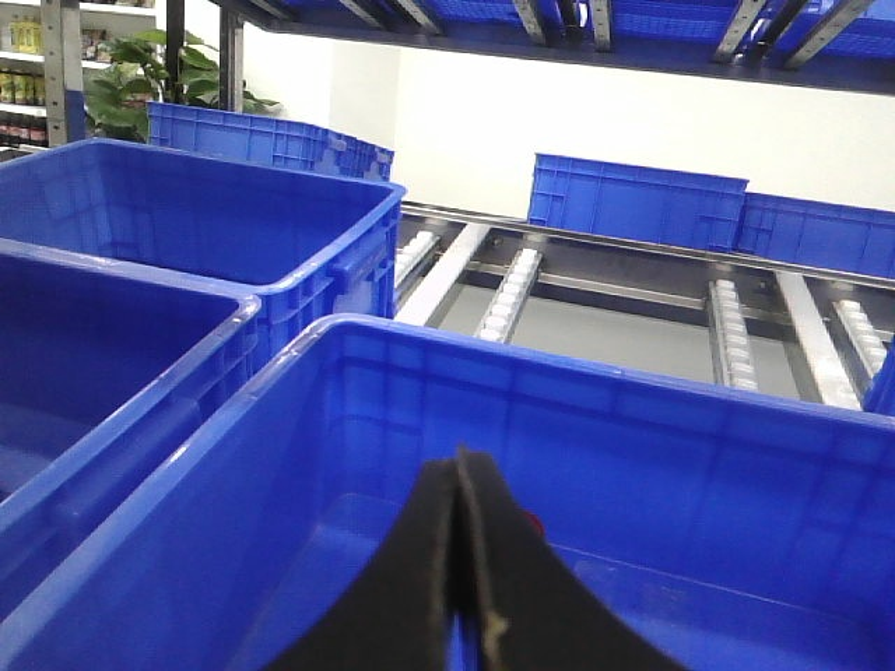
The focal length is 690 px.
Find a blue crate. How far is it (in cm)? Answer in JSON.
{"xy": [585, 196], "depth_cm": 146.0}
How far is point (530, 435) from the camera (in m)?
0.488
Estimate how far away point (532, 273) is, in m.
1.061
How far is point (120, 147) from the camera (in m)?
0.874
